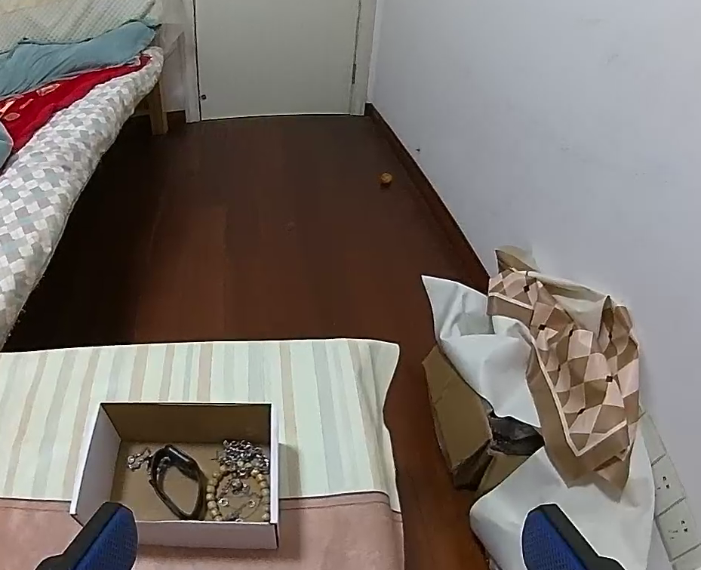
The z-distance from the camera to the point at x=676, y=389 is 24.6in.
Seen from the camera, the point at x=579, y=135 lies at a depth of 33.4in.
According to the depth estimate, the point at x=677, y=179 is 23.8in from the camera.
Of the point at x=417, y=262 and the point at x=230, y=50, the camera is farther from the point at x=230, y=50.
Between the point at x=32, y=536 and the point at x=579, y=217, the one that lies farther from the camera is the point at x=579, y=217.
